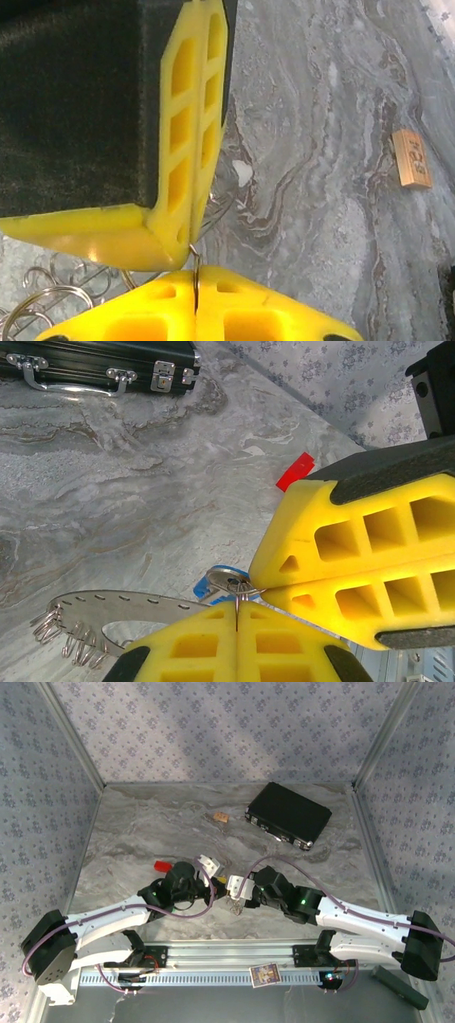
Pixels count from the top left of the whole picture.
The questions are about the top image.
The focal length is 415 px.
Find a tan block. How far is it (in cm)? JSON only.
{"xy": [412, 157], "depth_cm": 41.8}
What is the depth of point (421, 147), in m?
0.432
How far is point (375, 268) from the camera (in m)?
0.351
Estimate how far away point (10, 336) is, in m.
0.208
